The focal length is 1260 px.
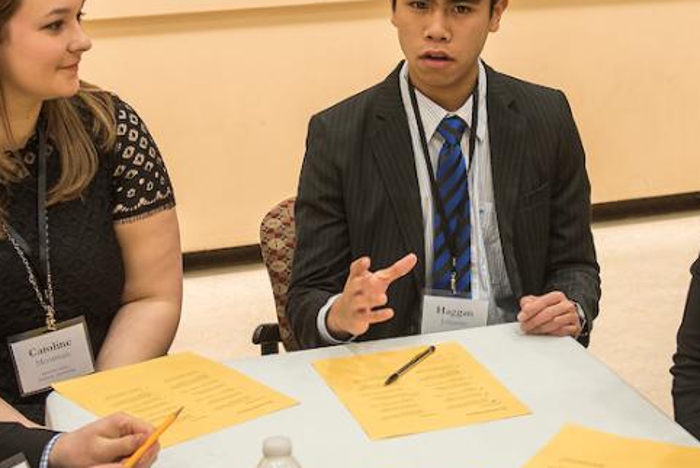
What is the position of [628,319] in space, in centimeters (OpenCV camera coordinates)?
(107, 33, 476)

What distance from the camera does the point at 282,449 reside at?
161 cm

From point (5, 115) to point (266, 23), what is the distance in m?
2.65

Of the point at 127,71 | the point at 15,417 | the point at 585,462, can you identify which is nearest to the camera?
the point at 585,462

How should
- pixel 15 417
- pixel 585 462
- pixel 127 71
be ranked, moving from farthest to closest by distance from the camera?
pixel 127 71
pixel 15 417
pixel 585 462

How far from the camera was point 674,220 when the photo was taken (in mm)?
5953

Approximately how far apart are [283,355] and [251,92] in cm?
304

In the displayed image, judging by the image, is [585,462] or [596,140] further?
[596,140]

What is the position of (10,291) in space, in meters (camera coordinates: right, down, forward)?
(-0.71, 0.12, 2.73)

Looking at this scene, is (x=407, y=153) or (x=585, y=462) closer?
(x=585, y=462)

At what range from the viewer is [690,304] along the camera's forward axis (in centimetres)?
241

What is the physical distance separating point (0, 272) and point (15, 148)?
275 mm

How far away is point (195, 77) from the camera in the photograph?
5279 millimetres

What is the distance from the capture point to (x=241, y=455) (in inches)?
78.8

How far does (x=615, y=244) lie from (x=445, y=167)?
2.94 meters

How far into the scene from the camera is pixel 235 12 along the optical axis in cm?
527

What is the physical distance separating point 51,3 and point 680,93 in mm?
3760

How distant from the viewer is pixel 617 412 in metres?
2.07

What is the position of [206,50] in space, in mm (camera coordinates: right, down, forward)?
(-585, -757, 5275)

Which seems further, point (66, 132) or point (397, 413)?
point (66, 132)

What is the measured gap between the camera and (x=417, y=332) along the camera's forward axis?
2.80m

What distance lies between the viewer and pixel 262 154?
547 centimetres

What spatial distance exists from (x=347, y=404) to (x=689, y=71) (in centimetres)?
409
